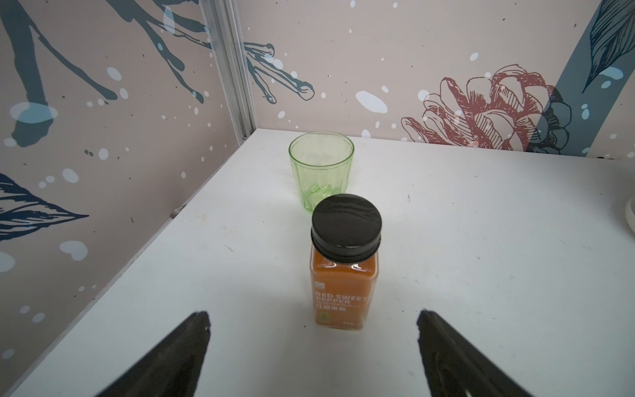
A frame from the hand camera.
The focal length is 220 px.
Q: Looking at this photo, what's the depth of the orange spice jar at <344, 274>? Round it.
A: Approx. 0.13 meters
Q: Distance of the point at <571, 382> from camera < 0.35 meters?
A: Yes
